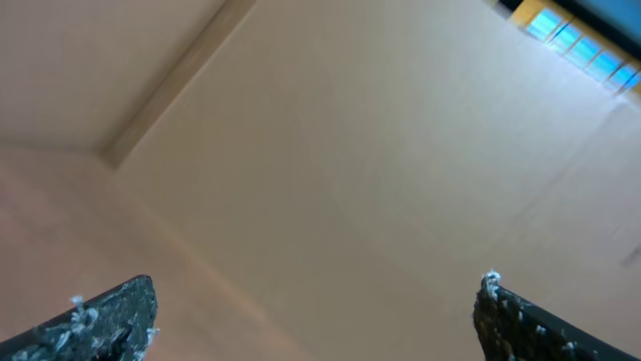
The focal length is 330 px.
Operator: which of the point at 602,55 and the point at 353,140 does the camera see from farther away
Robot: point at 602,55
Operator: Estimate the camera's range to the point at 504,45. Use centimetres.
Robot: 62
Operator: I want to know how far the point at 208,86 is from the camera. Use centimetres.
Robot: 69
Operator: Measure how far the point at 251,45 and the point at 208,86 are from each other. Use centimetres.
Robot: 13
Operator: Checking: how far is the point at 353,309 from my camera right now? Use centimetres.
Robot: 63
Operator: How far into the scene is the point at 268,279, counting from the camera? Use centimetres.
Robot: 65
